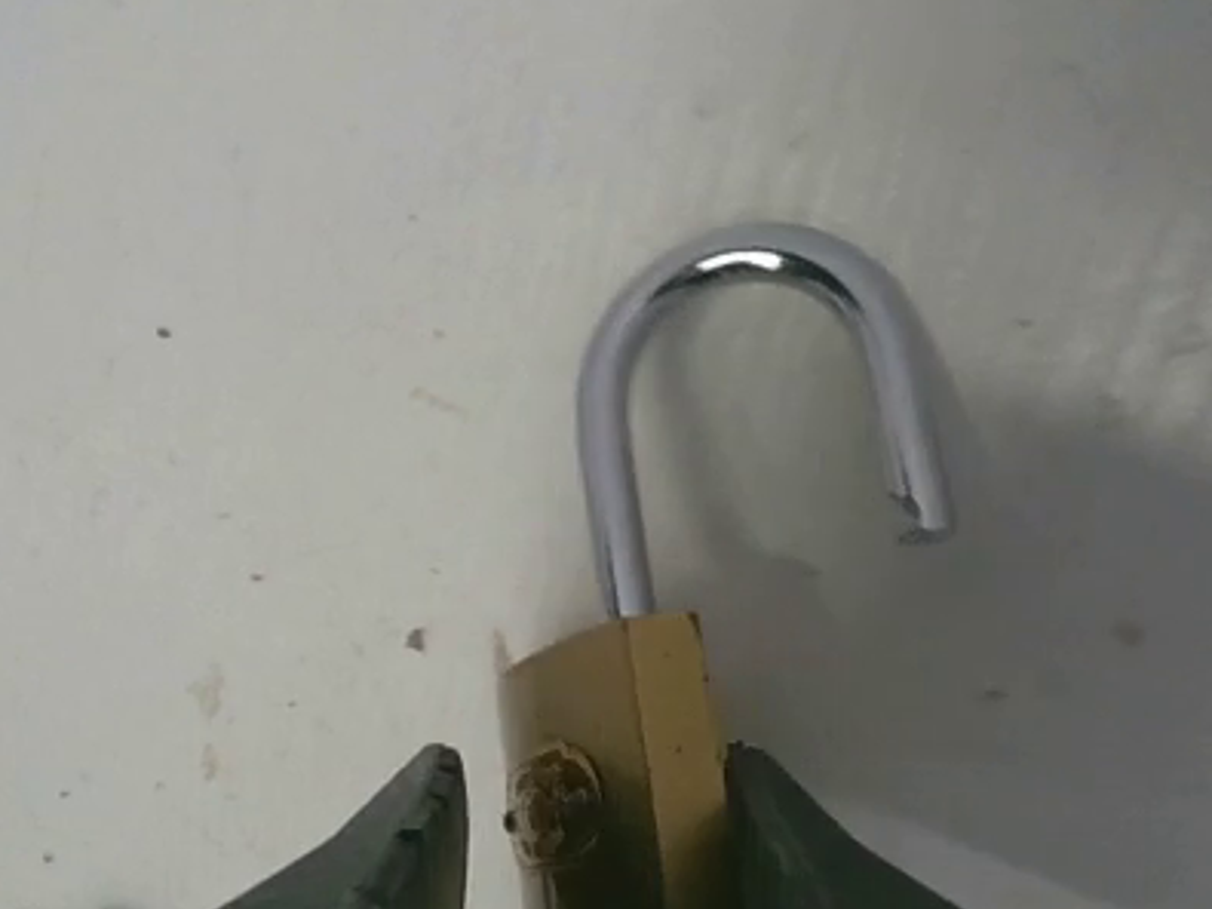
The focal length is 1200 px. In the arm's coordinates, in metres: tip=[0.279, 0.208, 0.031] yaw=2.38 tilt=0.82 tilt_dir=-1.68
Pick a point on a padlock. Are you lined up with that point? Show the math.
Padlock: pixel (615, 741)
Spot straight below the gripper: (597, 770)
Error right in the image ~ 0.010 m
Error up in the image ~ 0.008 m
Image right, in the arm's axes = (cos(yaw), sin(yaw)) = (cos(2.38), sin(2.38)) = (-0.724, 0.690)
Image up, in the arm's axes = (-sin(yaw), cos(yaw)) = (-0.690, -0.724)
Move = error right * image right + error up * image up = 0.010 * (-0.724, 0.690) + 0.008 * (-0.690, -0.724) = (-0.013, 0.001) m
Goal = tip + move = (0.279, 0.208) + (-0.013, 0.001) = (0.266, 0.209) m
Length of the move = sqrt((-0.013)**2 + 0.001**2) = 0.013 m
Lined up (within 0.02 m)? 0.013 < 0.02, so yes
